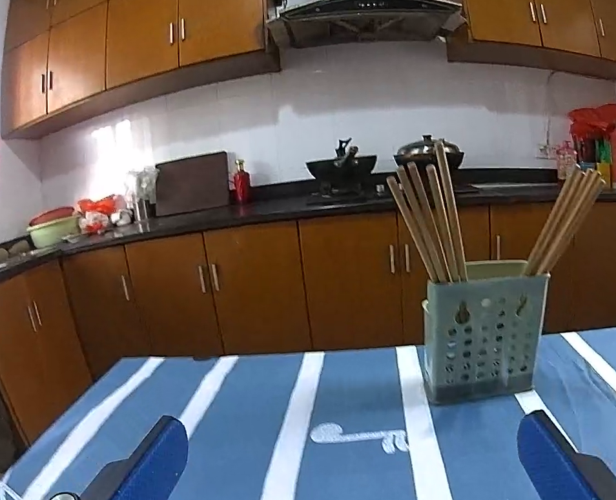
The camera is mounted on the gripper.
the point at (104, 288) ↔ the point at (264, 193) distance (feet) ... 3
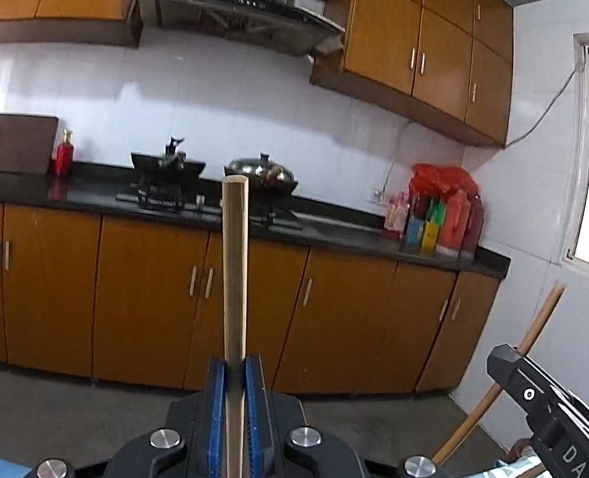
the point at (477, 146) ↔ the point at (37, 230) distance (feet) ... 8
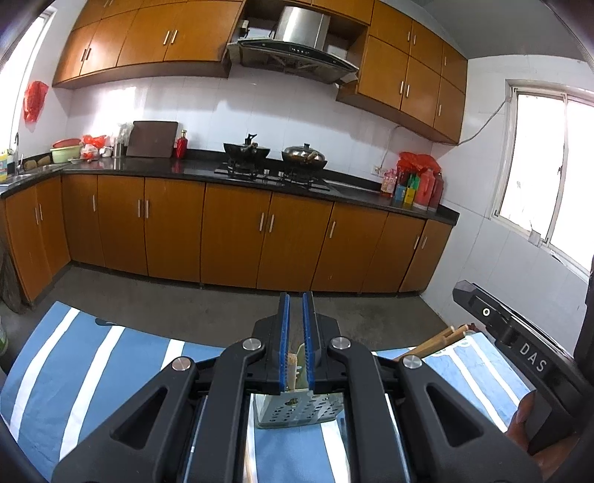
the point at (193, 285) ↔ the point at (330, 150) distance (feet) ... 5
